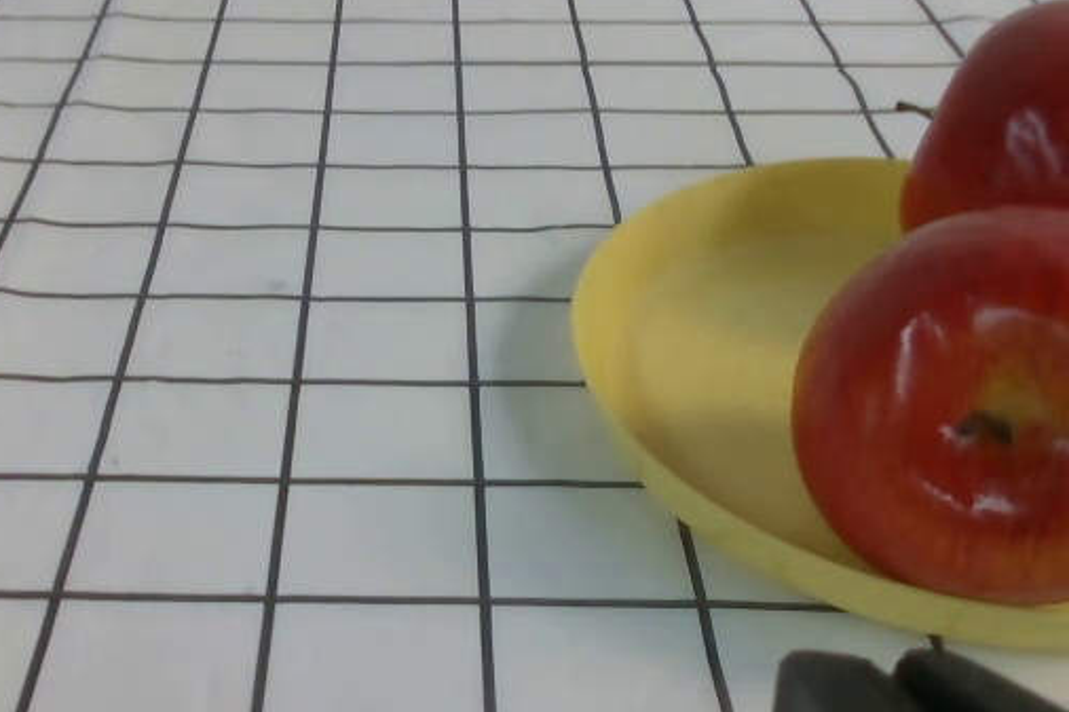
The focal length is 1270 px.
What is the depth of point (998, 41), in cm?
31.4
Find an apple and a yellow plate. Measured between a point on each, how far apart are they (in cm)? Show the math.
Apple: pixel (930, 385), depth ≈ 25.0 cm
Yellow plate: pixel (700, 296), depth ≈ 37.1 cm
Difference across the image ≈ 3.8 cm
Depth difference = 37.1 - 25.0 = 12.1 cm
Total distance = sqrt(difference across the image^2 + depth difference^2) = sqrt(3.8^2 + 12.1^2) = 12.7 cm
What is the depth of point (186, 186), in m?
0.430
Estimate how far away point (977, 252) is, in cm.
24.8
